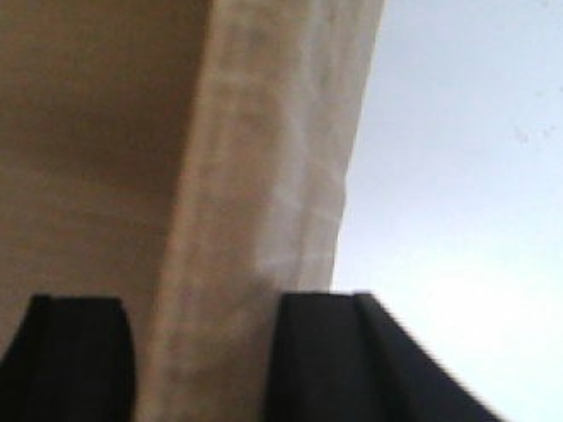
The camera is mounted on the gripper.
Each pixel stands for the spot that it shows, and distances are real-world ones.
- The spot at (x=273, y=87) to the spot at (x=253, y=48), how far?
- 0.005 m
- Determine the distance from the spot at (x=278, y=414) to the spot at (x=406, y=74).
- About 0.414 m.
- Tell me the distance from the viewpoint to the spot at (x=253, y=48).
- The spot at (x=253, y=48) sits about 0.087 m away.
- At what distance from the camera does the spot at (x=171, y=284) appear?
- The depth is 0.085 m.
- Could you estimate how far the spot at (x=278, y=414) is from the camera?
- Around 0.100 m.
